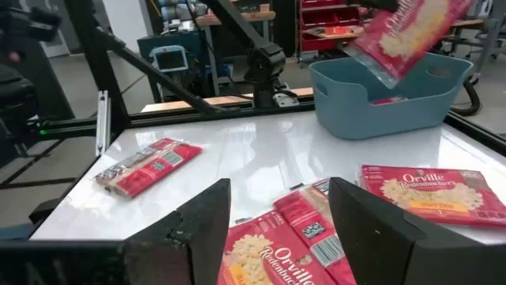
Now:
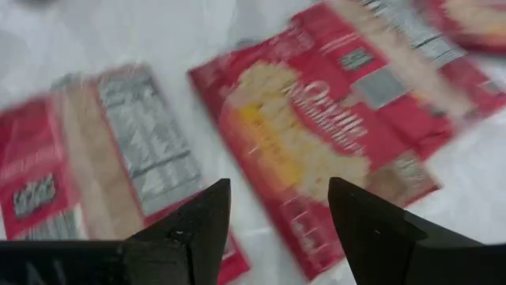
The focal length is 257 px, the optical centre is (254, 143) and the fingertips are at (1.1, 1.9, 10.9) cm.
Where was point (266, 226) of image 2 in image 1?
out of view
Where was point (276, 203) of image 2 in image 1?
out of view
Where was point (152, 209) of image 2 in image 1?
out of view
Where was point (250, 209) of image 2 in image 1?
out of view
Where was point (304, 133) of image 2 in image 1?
[271, 284]
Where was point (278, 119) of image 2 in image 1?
[254, 273]
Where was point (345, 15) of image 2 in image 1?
[309, 199]
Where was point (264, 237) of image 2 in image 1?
out of view
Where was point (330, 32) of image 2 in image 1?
[297, 212]
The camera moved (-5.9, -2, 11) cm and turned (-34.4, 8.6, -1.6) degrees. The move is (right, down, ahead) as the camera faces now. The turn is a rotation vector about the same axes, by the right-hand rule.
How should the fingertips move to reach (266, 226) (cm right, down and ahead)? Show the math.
Match in image 1: out of view, so can't triangulate
Depth by eye ≈ 15.0 cm
Right of the camera = (x - centre x) × depth / focal length = (266 - 254) × 15.0 / 257 = 0.7 cm
Down from the camera = (y - centre y) × depth / focal length = (226 - 143) × 15.0 / 257 = 4.8 cm
Offset = (right, down, depth) - fingertips = (0.7, 4.8, 15.0) - (1.1, 1.9, 10.9) = (-0.4, 2.9, 4.1) cm
Between the fingers? no
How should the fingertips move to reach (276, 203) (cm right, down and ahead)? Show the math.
Match in image 1: out of view, so can't triangulate
Depth by eye ≈ 14.7 cm
Right of the camera = (x - centre x) × depth / focal length = (276 - 254) × 14.7 / 257 = 1.3 cm
Down from the camera = (y - centre y) × depth / focal length = (203 - 143) × 14.7 / 257 = 3.4 cm
Offset = (right, down, depth) - fingertips = (1.3, 3.4, 14.7) - (1.1, 1.9, 10.9) = (0.2, 1.5, 3.8) cm
Between the fingers? no
